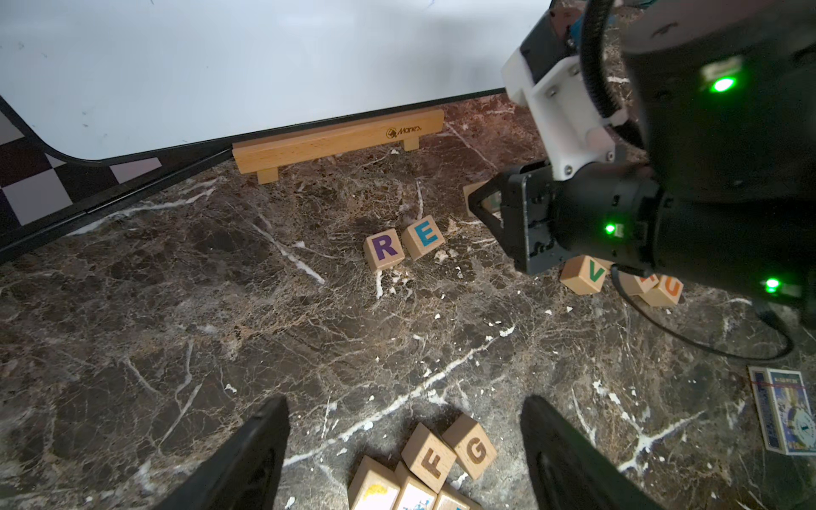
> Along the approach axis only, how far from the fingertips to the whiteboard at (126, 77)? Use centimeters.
Roughly 14 cm ahead of the tips.
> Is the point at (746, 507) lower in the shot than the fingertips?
Yes.
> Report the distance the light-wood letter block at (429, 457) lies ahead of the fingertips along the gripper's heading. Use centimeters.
7 cm along the approach axis.
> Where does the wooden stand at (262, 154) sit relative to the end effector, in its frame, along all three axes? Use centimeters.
Should be 11 cm to the left, 5 cm up and 17 cm forward.
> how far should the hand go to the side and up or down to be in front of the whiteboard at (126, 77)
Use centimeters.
17 cm to the left and 10 cm up should do it.
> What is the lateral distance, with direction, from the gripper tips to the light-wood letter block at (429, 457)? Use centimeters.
It comes to 2 cm to the right.
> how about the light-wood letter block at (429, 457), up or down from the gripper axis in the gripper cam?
Down in the wrist-cam view.
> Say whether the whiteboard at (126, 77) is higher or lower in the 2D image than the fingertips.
The whiteboard at (126, 77) is higher in the 2D image.
